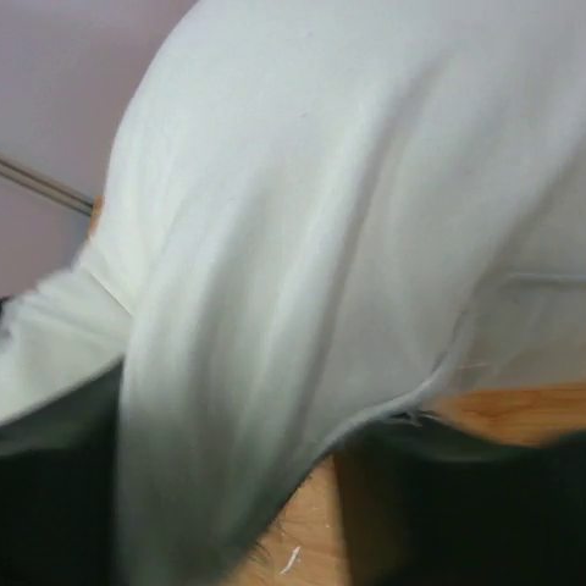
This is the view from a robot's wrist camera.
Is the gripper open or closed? The gripper looks open, with its two dark fingers spread apart.
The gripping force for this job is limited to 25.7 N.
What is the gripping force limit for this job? The gripping force limit is 25.7 N.
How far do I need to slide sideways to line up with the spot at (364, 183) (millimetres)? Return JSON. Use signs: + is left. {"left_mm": -27}
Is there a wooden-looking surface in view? Yes, there is.
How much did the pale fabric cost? The photo can't show what the fabric cost.
